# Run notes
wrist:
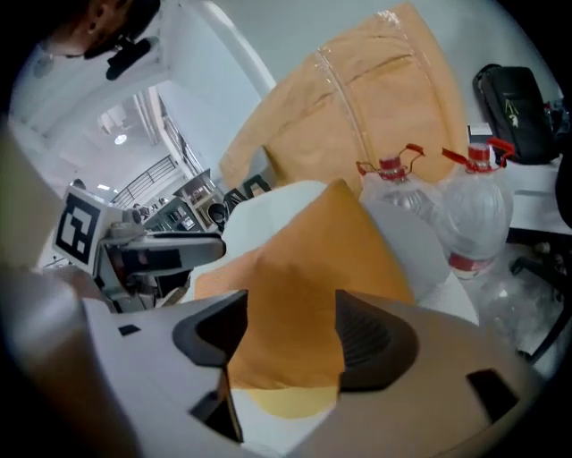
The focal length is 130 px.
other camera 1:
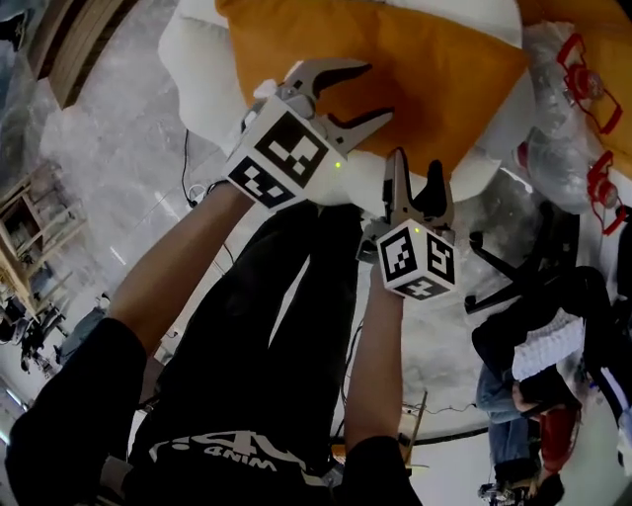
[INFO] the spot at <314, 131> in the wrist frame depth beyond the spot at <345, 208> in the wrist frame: 35cm
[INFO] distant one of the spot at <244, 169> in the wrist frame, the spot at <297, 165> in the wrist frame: the spot at <244, 169> in the wrist frame
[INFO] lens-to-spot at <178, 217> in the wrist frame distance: 199cm
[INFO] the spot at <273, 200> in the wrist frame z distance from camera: 40cm
